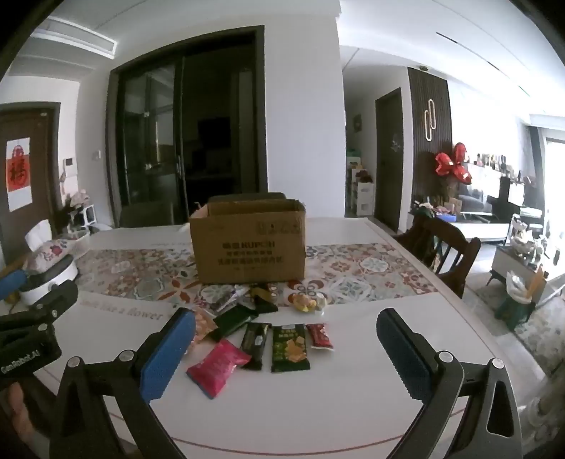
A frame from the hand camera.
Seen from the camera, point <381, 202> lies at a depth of 11.1 feet.
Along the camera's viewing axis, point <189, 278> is 1.6 feet out.
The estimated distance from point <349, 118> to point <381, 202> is 6.8 feet.
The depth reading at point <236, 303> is 1.2 feet.
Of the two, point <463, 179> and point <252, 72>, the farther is point <463, 179>.
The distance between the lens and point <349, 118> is 13.5 feet.
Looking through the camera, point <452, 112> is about 6.5 feet away.
